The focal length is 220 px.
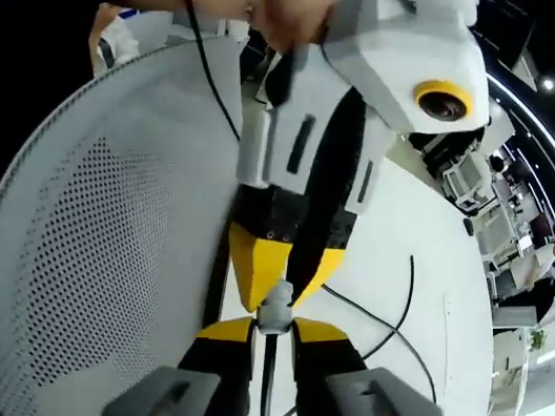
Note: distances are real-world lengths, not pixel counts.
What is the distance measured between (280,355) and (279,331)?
0.188 metres

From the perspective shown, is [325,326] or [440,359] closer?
[325,326]

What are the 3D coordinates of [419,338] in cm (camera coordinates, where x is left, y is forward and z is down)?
(-30.6, 33.9, 27.3)

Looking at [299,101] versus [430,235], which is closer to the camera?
[299,101]

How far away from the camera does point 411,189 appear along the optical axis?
0.637 metres

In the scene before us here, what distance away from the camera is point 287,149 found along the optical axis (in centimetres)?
8.3

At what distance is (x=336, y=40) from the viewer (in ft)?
0.220

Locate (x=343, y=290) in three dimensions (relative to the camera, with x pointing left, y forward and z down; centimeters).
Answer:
(-10.7, 33.3, 13.3)

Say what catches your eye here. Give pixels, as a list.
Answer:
- thin black cable (268, 388)

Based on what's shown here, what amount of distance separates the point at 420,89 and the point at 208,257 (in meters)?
0.279

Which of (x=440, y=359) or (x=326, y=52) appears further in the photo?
(x=440, y=359)

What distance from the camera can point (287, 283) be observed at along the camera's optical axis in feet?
0.382

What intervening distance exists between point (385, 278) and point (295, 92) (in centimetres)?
41.1

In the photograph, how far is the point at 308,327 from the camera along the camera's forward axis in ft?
0.308

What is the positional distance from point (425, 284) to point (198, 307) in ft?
1.640

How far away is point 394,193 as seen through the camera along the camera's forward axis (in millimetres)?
564

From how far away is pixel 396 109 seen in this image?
3.54 inches

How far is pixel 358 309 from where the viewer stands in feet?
1.062
